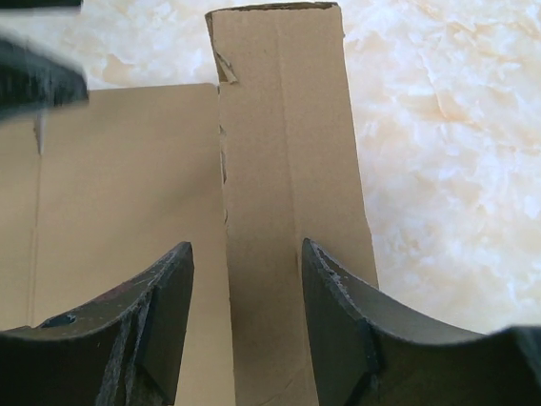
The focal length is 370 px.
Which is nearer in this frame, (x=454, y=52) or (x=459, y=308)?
(x=459, y=308)

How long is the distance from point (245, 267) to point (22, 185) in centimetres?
28.1

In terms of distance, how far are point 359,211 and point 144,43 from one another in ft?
0.997

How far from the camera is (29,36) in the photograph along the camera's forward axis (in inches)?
14.13

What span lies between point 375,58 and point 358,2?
6.4cm

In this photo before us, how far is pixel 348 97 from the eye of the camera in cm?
16.8

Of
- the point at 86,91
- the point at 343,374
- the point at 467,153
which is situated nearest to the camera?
the point at 343,374

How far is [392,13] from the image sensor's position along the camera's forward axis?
0.375 m

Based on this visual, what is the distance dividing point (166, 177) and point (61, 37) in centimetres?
18.3

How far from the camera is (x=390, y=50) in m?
0.367

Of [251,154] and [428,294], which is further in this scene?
[428,294]

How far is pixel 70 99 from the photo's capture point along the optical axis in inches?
5.18

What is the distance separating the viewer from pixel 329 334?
9.9cm

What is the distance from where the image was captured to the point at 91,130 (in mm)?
342

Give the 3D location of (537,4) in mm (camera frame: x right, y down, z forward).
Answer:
(270, -201, 382)

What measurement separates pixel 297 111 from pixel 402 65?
25.0cm

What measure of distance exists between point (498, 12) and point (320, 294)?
407 mm

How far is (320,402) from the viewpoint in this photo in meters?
0.110

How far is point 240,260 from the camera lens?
0.155 m

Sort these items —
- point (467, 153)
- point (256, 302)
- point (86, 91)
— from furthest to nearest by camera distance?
point (467, 153)
point (256, 302)
point (86, 91)

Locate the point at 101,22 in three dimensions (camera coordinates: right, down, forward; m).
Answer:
(-0.169, -0.181, 0.363)

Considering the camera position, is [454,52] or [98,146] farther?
[454,52]

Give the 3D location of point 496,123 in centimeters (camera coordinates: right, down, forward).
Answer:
(21.4, -7.5, 35.7)
